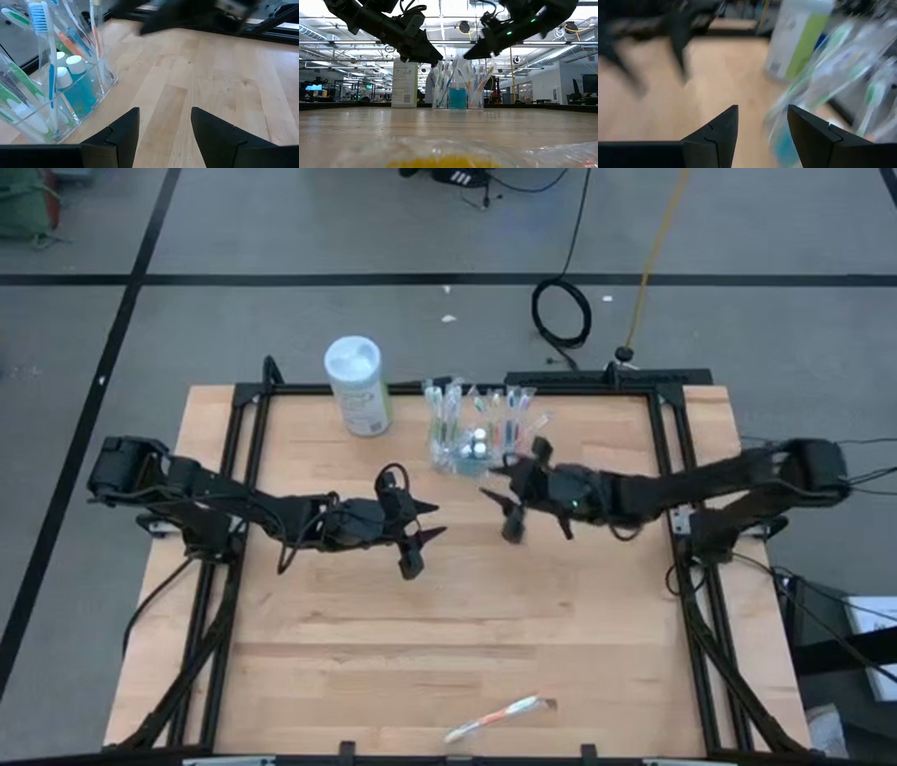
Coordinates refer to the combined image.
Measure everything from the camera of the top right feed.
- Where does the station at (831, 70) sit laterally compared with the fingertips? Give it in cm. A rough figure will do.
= right 11
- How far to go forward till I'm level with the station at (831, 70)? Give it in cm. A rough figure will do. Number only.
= 11
